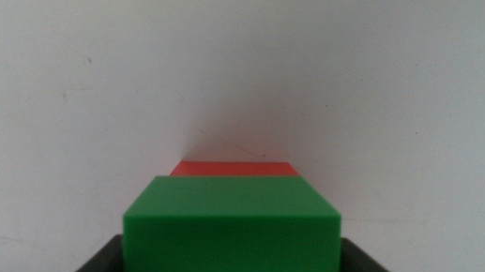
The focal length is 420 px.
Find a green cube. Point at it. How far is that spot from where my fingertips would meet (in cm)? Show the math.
Where the fingertips would meet: at (229, 265), depth ~ 11.9 cm
Green cube: at (231, 239), depth ~ 11.0 cm
Ahead = object depth - fingertip depth = 11.0 - 11.9 = -0.9 cm
Right of the fingertips ~ 0.0 cm
Down from the fingertips ~ -0.9 cm
Straight-line distance = sqrt(ahead**2 + right**2 + down**2) = sqrt((-0.9)**2 + 0.0**2 + (-0.9)**2) = 1.3 cm
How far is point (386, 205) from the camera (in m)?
0.19
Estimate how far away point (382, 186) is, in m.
0.19
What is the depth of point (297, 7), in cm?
18.0
